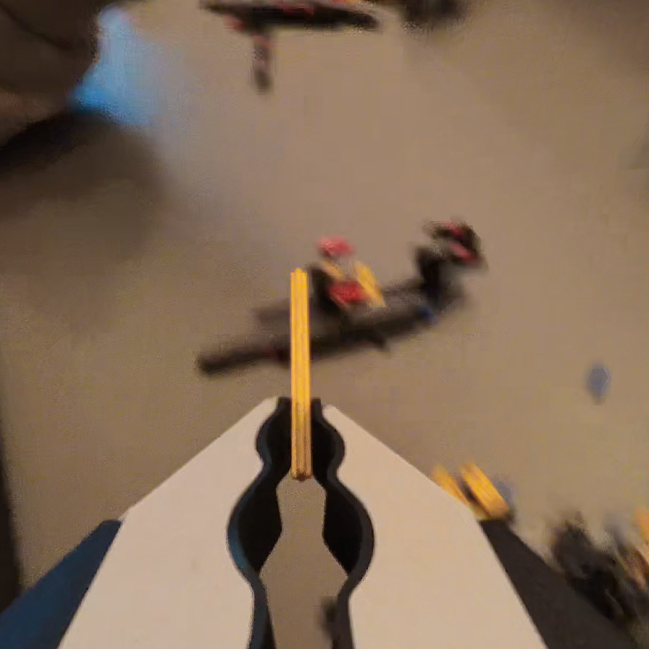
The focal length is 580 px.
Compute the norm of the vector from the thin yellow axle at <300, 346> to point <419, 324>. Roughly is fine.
approx. 15cm
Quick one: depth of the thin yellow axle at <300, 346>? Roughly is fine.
approx. 16cm
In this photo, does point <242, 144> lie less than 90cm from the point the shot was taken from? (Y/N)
Y
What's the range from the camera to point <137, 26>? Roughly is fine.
approx. 50cm
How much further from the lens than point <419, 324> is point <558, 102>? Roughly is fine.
approx. 9cm
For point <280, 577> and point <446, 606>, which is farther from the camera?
point <280, 577>
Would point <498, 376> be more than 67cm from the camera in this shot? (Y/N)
N
